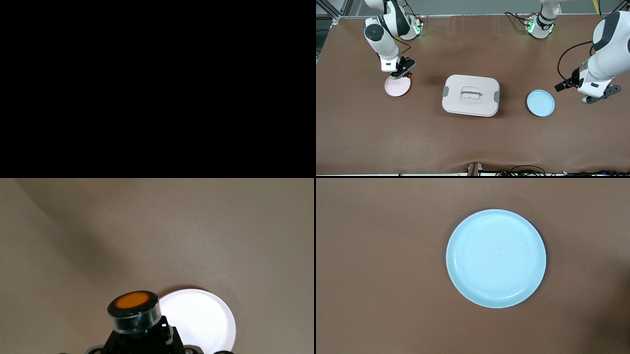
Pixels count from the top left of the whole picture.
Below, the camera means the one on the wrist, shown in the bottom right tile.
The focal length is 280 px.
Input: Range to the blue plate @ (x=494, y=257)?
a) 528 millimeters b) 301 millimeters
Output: a
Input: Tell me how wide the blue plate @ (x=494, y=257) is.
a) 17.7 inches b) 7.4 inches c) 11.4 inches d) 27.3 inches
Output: b
